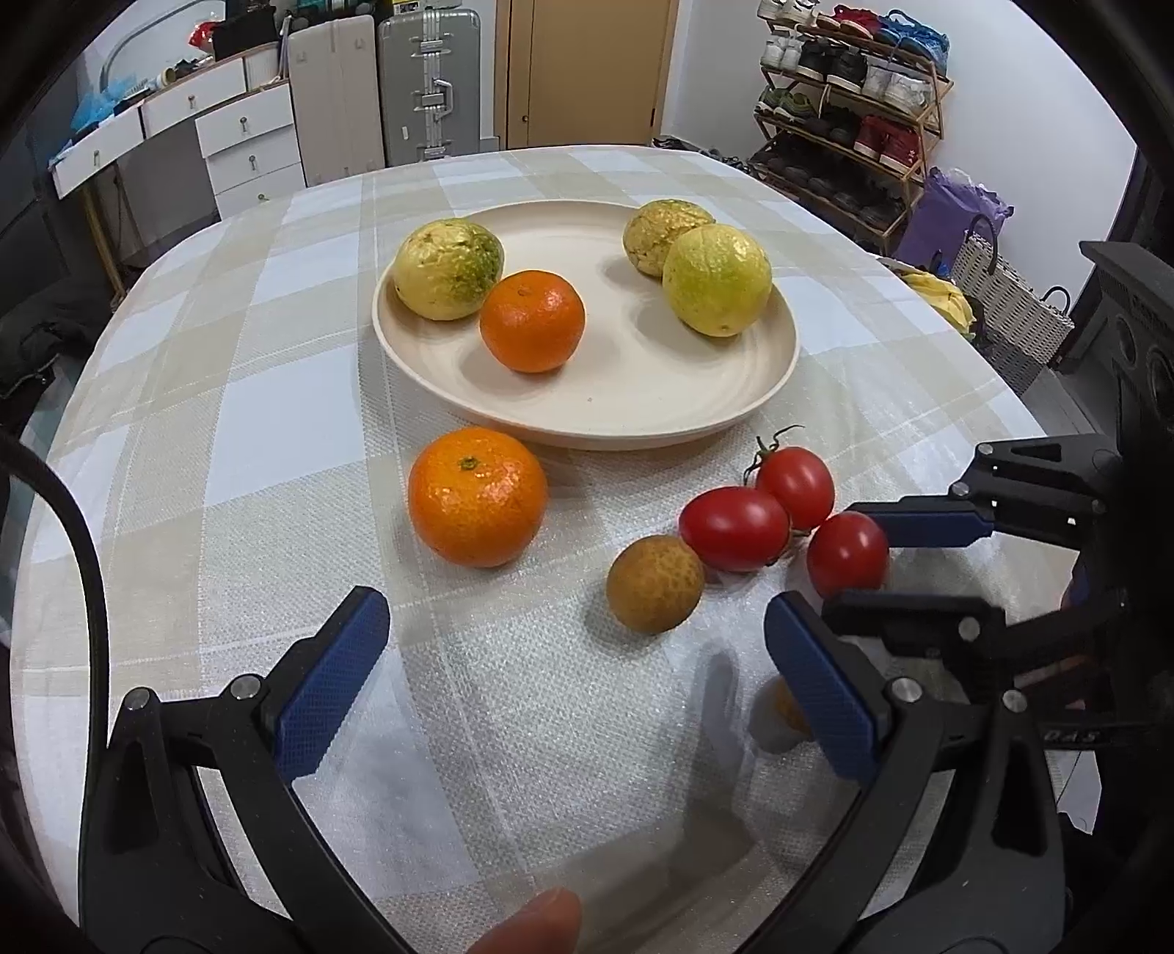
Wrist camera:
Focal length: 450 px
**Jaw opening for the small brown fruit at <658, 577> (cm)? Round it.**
About 3 cm, judging by the image.

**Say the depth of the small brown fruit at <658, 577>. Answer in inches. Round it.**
About 4 in from the camera.

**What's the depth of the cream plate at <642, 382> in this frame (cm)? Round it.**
It's 19 cm away.

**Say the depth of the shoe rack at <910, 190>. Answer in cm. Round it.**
Roughly 93 cm from the viewpoint.

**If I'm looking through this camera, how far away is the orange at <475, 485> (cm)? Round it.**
The camera is 11 cm from the orange at <475, 485>.

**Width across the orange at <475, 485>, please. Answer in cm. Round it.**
That'd be about 4 cm.

